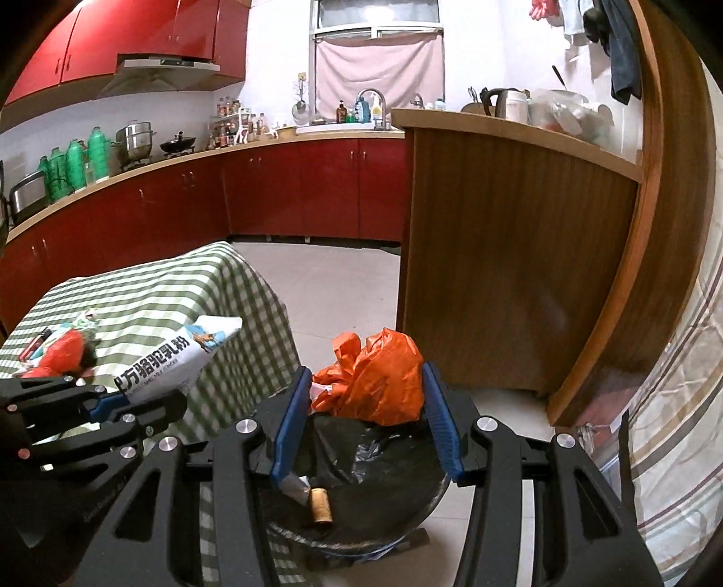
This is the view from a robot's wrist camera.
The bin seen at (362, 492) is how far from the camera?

265 millimeters

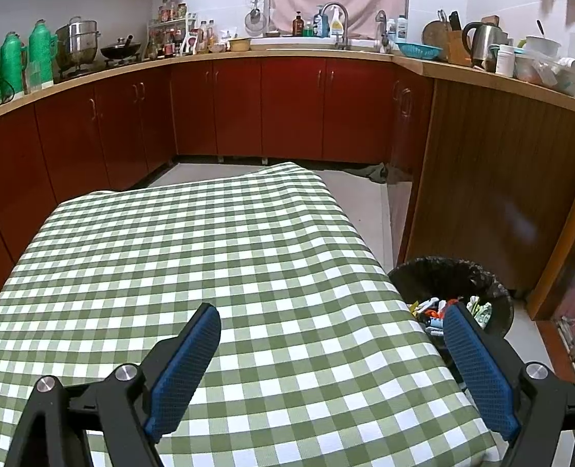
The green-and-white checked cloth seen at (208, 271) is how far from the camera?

336 millimeters

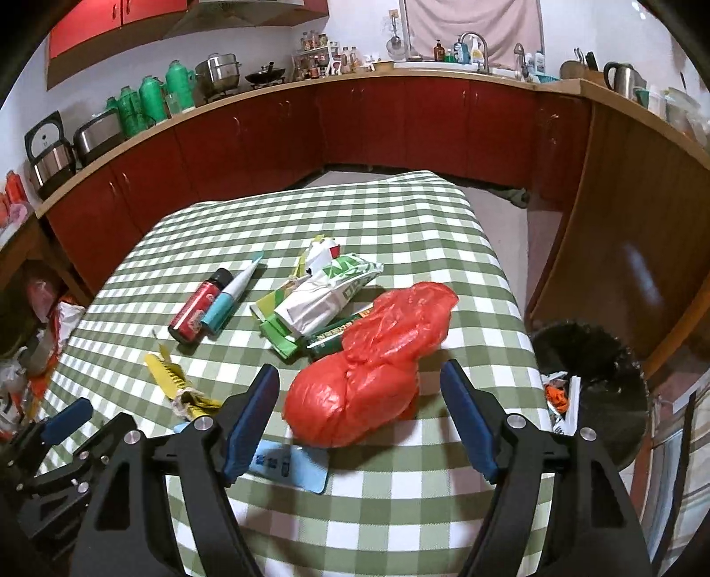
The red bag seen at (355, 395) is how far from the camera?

101 millimeters

